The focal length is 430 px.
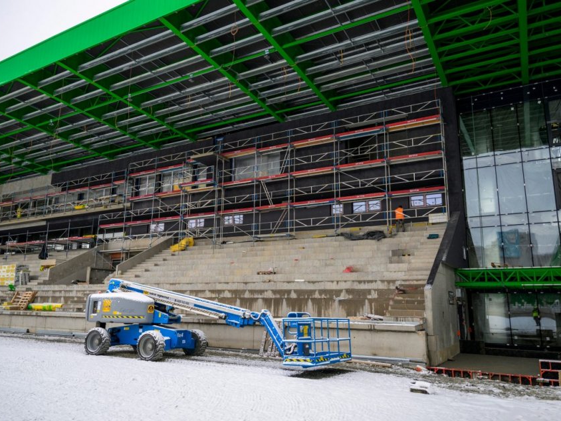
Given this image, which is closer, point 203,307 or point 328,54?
point 203,307

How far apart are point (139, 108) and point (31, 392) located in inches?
808

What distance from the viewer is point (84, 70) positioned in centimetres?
2184

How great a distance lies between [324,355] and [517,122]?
17242mm

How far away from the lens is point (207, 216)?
90.8 ft

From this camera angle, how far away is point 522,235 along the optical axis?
20.1 meters

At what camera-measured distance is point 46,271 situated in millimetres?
27244

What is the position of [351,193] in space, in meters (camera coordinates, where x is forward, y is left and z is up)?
(23.89, -3.99, 0.96)

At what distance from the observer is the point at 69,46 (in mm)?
20624

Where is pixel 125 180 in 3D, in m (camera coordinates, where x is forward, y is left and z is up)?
(31.88, 11.58, 2.24)

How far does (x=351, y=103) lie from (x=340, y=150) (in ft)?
9.94

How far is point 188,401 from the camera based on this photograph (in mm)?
6999

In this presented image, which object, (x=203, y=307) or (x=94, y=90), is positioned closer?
(x=203, y=307)

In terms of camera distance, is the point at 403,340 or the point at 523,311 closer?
the point at 403,340

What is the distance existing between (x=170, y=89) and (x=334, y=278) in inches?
581

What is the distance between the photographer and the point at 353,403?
7131 millimetres

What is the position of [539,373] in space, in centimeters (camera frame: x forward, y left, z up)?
(1267, -763, -480)

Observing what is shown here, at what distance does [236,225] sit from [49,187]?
20135 millimetres

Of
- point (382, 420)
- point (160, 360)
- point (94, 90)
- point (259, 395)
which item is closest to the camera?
point (382, 420)

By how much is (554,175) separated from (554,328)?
6983 mm

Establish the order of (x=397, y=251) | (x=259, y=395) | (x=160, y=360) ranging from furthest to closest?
(x=397, y=251), (x=160, y=360), (x=259, y=395)

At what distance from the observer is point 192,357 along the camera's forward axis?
13.0m

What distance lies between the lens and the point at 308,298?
15.4 meters
